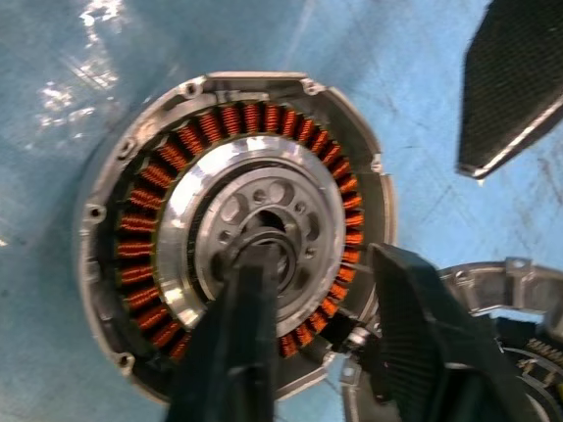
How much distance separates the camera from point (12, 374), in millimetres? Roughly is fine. around 98 mm
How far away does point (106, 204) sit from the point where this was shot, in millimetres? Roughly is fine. around 81 mm
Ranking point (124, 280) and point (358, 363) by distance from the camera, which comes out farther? point (358, 363)
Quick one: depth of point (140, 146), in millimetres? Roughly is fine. around 84 mm
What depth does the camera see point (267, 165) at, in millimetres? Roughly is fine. around 99 mm
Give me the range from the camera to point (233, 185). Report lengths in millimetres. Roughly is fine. around 94 mm
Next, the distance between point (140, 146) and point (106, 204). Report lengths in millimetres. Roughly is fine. around 15 mm
